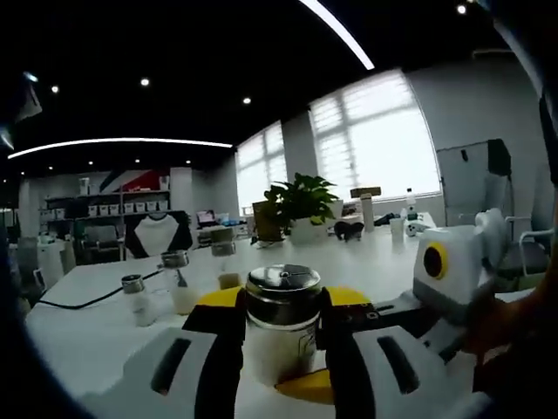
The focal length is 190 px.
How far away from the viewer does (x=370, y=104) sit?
2049mm

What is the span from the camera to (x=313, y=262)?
1.880 feet

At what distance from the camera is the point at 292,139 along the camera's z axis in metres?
3.029

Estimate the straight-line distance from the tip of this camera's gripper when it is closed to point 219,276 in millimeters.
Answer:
291

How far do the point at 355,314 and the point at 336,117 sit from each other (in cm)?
286.9

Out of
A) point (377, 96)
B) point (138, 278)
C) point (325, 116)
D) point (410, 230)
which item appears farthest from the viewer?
point (325, 116)

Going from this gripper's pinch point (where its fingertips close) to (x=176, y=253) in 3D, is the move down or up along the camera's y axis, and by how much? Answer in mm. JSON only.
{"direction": "down", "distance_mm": 32}

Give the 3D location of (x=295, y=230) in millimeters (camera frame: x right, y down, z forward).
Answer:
(51, 115, 921)

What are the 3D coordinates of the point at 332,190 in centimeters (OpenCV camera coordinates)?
(69.8, -25.2, 261.9)

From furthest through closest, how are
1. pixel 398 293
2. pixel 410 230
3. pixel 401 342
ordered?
pixel 410 230, pixel 398 293, pixel 401 342

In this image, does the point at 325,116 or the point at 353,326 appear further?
the point at 325,116

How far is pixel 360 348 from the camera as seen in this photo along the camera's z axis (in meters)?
0.045

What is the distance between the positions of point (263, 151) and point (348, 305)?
382.1 centimetres

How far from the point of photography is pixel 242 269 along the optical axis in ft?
1.868

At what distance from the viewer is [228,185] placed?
469.2 centimetres

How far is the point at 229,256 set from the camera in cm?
36.5

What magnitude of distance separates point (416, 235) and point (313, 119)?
8.578 feet

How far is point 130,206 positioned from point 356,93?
5.340 meters

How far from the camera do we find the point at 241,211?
434.2cm

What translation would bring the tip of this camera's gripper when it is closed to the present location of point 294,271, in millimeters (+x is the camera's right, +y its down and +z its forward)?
(8, -11, -14)

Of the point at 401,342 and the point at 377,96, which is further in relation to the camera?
the point at 377,96

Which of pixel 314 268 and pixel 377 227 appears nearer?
pixel 314 268

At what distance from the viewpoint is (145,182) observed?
390.2cm

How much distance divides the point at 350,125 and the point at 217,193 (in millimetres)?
4120

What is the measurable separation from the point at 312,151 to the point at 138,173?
15.036 ft

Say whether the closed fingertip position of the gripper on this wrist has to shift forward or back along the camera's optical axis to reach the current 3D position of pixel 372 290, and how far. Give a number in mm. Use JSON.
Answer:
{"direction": "forward", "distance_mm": 184}

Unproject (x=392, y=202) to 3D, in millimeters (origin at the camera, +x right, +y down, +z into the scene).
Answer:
(1330, -72, 1984)
